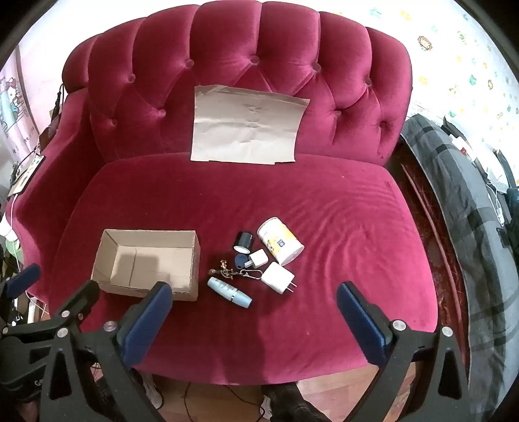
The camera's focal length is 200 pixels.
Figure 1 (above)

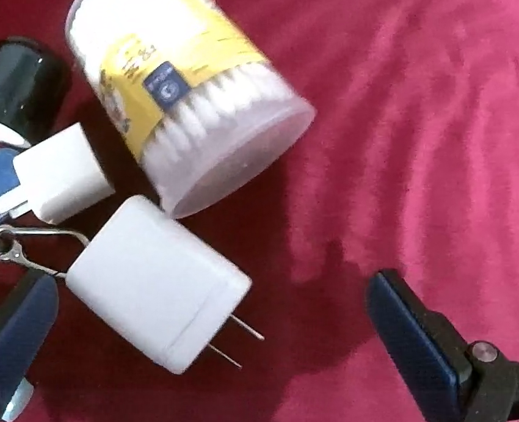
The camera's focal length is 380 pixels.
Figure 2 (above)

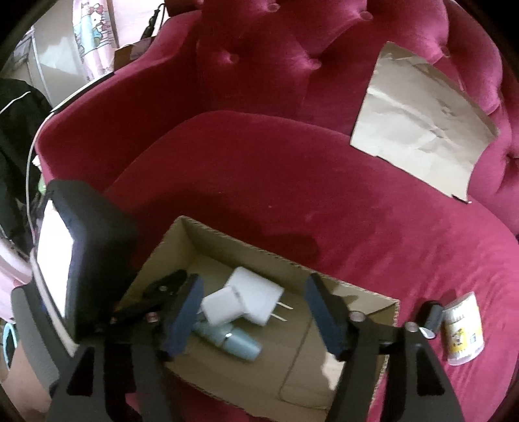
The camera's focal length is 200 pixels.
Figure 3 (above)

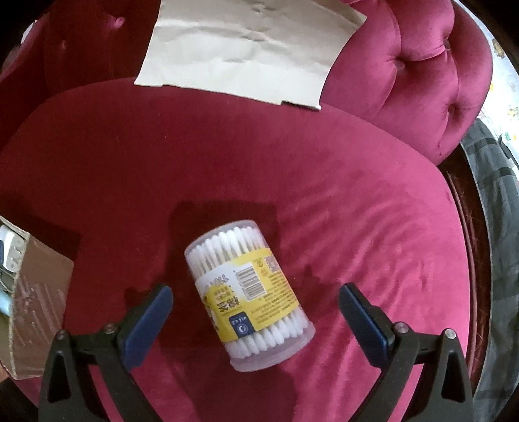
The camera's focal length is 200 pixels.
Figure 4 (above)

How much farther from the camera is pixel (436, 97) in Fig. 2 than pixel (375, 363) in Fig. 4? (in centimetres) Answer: 13.0 cm.
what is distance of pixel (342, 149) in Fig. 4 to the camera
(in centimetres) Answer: 25.3 cm.
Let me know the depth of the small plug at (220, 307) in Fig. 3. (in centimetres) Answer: 14.7 cm.
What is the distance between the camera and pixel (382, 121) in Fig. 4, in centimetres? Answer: 32.7 cm.
